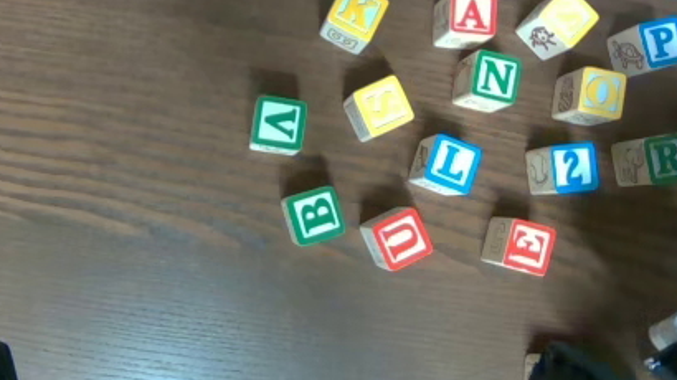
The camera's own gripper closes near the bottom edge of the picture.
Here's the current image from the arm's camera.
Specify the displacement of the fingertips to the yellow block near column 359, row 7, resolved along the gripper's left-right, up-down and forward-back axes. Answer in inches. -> Head 2.2 inches right, 1.0 inches up and 10.7 inches forward.
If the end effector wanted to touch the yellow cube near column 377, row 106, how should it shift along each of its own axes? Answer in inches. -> In the end effector's own frame, reaching the yellow cube near column 377, row 106 takes a move of 2.6 inches right, 1.1 inches down and 9.6 inches forward.
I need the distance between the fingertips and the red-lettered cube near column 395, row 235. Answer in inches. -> Around 9.5 inches, I'd say.
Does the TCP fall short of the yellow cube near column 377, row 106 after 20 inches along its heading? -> no
